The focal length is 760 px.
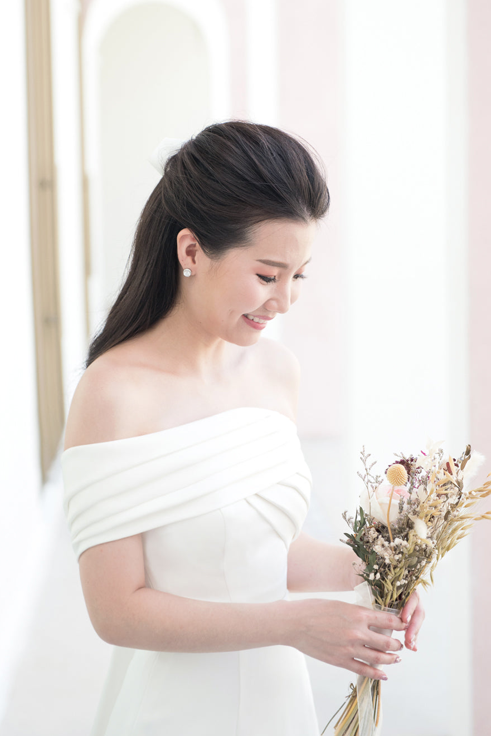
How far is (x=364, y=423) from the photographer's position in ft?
12.5

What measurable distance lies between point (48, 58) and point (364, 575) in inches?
186

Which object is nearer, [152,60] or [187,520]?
[187,520]

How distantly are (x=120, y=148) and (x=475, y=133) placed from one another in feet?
29.1

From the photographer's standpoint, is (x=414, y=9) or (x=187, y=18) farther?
(x=187, y=18)

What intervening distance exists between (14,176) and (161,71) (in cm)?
738

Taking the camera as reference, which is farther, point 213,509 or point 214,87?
point 214,87

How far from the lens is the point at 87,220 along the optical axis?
8.08 metres

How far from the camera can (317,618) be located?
1.17m

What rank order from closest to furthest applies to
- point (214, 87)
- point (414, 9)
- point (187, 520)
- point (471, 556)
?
point (187, 520)
point (471, 556)
point (414, 9)
point (214, 87)

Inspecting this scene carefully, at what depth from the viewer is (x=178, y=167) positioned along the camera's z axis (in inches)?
52.3

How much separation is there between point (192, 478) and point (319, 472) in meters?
4.40

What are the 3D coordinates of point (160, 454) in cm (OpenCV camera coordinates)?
(-14, 14, 125)

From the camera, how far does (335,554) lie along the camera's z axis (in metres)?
1.49

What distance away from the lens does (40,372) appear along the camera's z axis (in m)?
4.43

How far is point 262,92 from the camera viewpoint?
19.8 feet

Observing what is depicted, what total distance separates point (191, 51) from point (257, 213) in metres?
9.97

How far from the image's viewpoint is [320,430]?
6685 millimetres

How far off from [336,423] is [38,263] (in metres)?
2.98

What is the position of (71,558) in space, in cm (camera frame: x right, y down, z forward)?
(-95, 104, 419)

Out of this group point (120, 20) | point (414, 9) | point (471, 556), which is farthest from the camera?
point (120, 20)

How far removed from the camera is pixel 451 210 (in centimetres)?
222

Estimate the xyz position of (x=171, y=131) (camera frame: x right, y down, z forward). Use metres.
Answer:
(-1.02, -3.27, 10.51)
